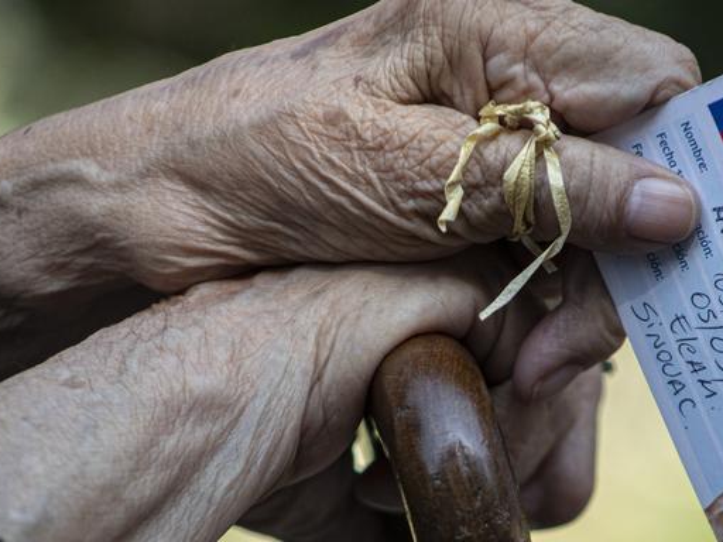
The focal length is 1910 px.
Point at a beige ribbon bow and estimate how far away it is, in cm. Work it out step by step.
Position in the image: (516, 185)
Edge pixels: (513, 103), (516, 295)
Apparent size = √((516 - 513)² + (295 - 103)²) = 192 px
True size ≈ 4.0 cm
Distance = focal length × true size / apparent size = 1910 × 4.0 / 192 = 39.8 cm
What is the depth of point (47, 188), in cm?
42.8
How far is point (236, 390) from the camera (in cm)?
40.0
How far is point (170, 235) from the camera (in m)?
0.420
